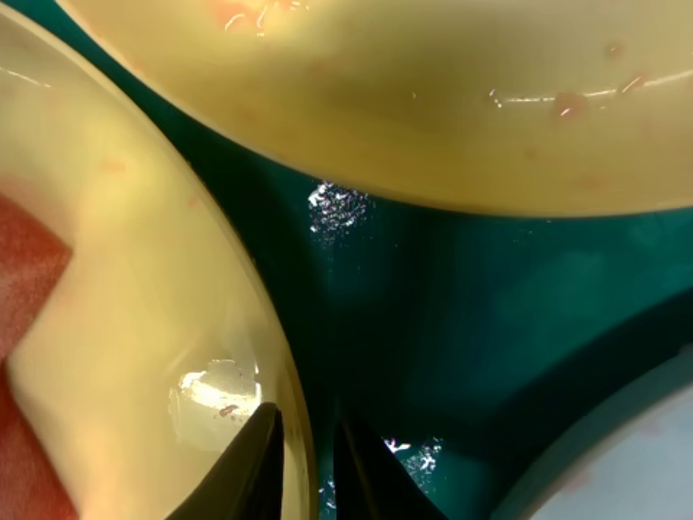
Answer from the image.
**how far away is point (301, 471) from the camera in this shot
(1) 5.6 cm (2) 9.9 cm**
2

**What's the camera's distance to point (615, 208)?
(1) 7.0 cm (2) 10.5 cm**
1

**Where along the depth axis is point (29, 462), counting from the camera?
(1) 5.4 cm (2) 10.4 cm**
2

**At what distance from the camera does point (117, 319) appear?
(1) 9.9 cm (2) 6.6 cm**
1

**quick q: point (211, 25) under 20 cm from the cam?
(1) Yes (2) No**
1

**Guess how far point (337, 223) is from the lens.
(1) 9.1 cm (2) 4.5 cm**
1

